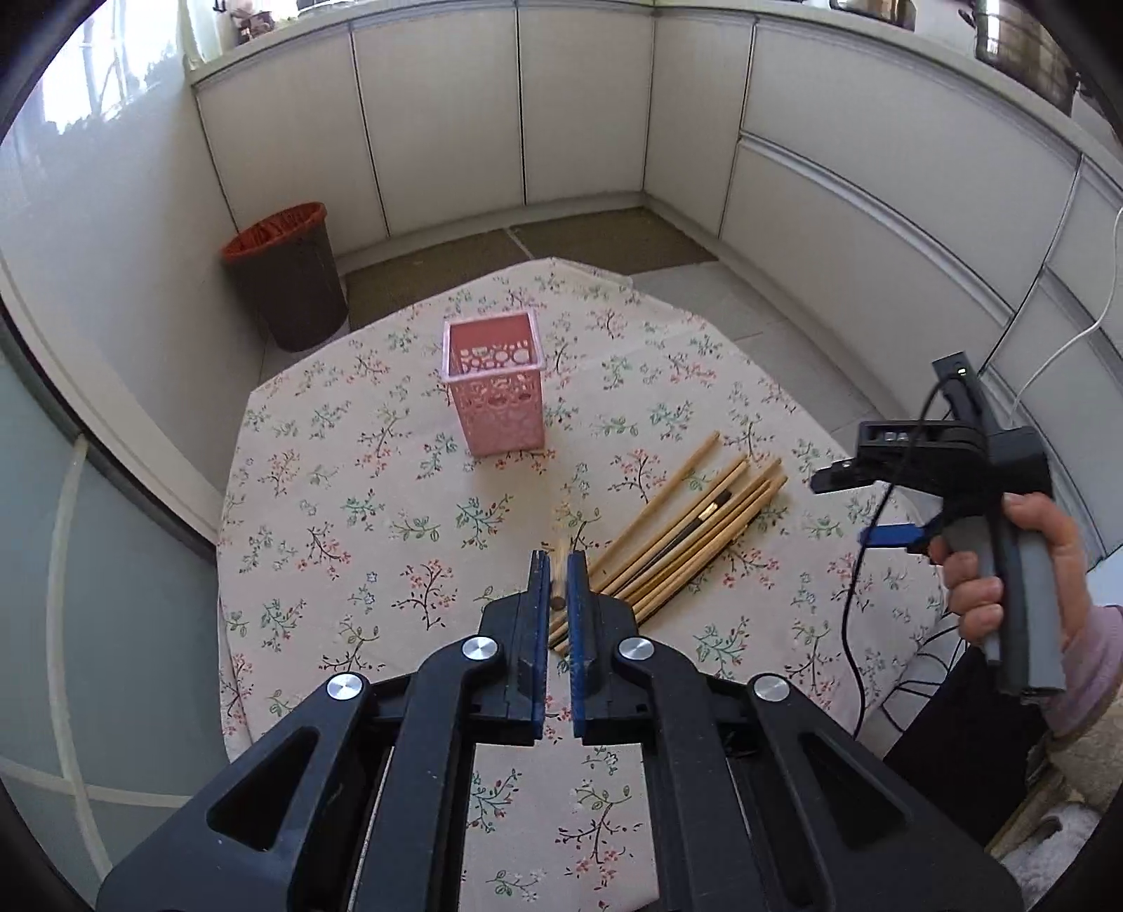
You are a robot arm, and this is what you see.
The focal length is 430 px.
**Question:** Which way should the gripper drift, left or right, to bump into the brown bin located at 278,264?
**Answer:** Left

**Question:** If the robot turned its wrist camera as little as possible so that the brown bin located at 278,264 ended up dead centre, would it turn right or left?
**Answer:** Left

